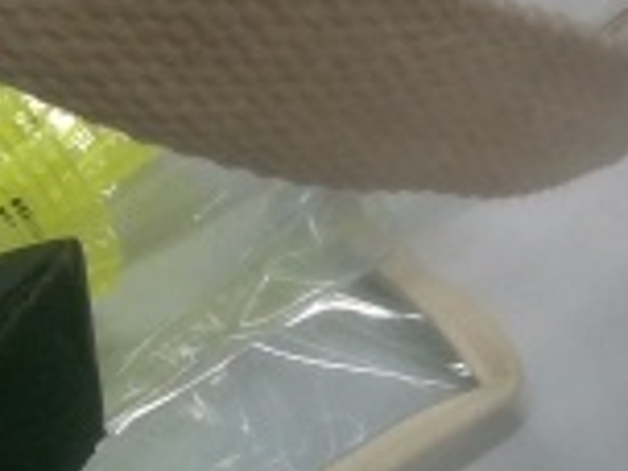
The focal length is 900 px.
Tell me the distance from the camera to point (72, 320). Use a full sentence. Relative to the camera, point (72, 320) sits at a depth of 3.5 inches.
Tell me the distance from the camera to point (357, 266). Tell me briefly. Measured from the camera, point (357, 266) is 8.6 inches away.
Is the camera closer to point (6, 369) than to point (440, 229)? Yes
Estimate the real-world distance between point (249, 14) and point (357, 266). Use a full sentence. Measured point to point, point (249, 14) and point (357, 266) are 6.1 inches apart.
In three-dimensional space, how far apart are point (440, 229) and point (6, 369)? Tell me briefly. Straight-line distance, point (440, 229) to point (6, 369): 6.9 inches.
